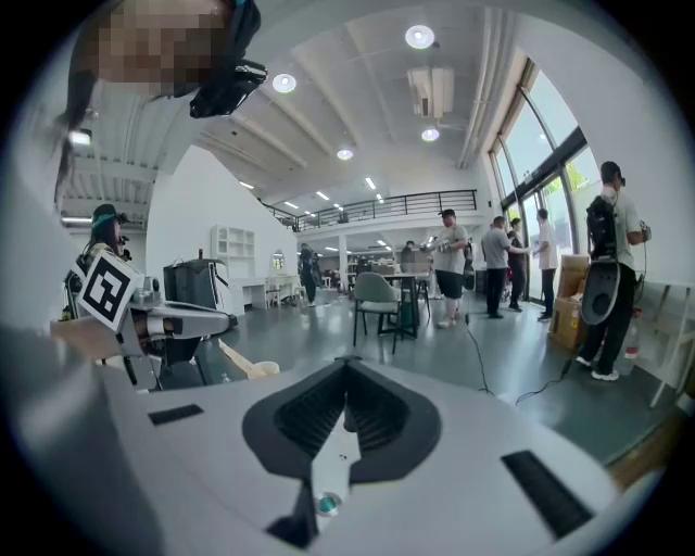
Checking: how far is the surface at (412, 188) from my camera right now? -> 228.9 in
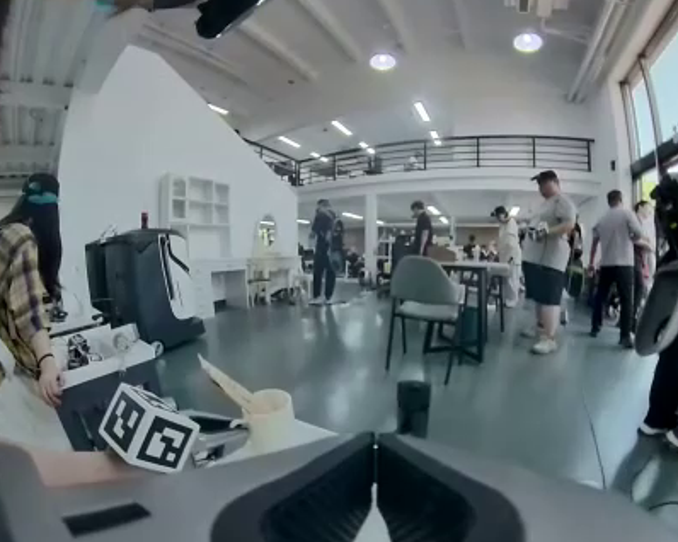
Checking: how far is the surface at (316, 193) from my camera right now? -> 269.0 in
